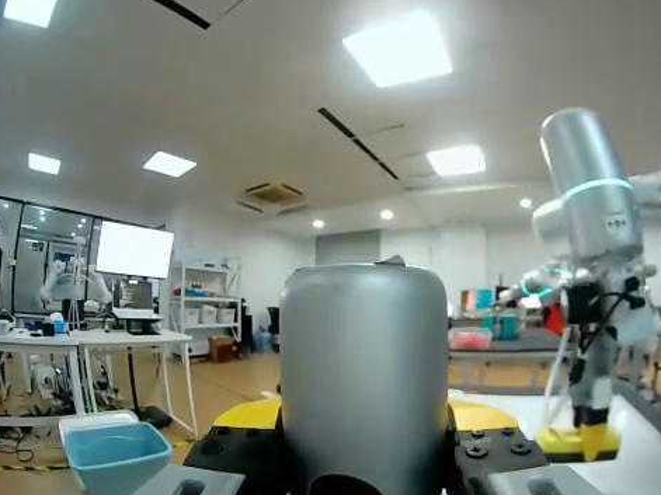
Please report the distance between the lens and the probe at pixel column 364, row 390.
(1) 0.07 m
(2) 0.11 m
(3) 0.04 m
1
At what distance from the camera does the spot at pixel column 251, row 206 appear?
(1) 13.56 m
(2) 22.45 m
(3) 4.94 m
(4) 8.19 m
3
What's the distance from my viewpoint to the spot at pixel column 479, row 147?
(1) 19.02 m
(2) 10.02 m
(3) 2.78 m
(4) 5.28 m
3
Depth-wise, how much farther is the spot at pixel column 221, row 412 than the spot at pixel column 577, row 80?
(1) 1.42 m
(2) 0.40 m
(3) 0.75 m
3
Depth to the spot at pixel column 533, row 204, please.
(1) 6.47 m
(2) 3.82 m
2
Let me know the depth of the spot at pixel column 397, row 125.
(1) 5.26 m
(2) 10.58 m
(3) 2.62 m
3
